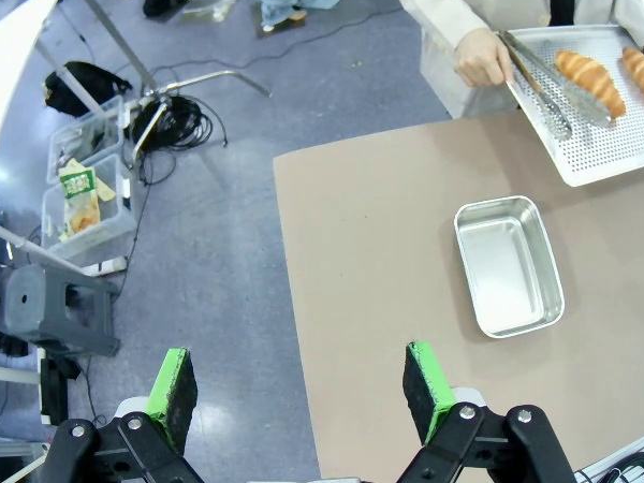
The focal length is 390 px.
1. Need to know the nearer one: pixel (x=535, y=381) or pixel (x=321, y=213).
Pixel (x=535, y=381).
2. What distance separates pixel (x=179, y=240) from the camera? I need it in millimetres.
1608 millimetres.
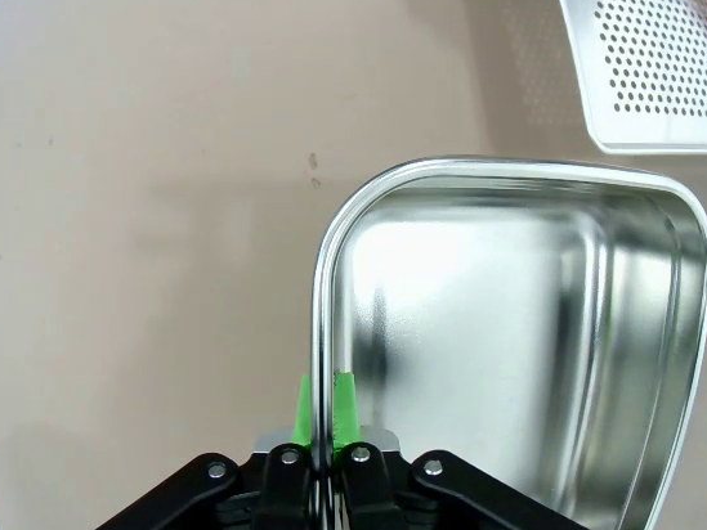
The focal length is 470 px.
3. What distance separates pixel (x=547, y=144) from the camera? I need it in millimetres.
308 millimetres.
